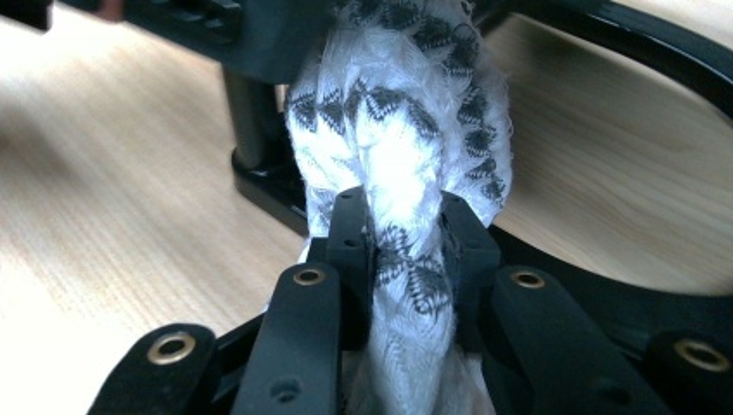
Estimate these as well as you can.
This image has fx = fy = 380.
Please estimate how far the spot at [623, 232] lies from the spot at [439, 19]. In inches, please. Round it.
Estimated: 4 inches.

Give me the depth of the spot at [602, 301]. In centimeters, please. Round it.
Close to 10 centimeters.

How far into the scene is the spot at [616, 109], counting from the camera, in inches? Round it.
Estimated at 8 inches.

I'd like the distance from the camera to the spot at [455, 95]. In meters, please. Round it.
Around 0.10 meters.

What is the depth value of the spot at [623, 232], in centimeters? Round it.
About 15 centimeters from the camera.

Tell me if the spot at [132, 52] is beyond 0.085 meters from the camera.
yes

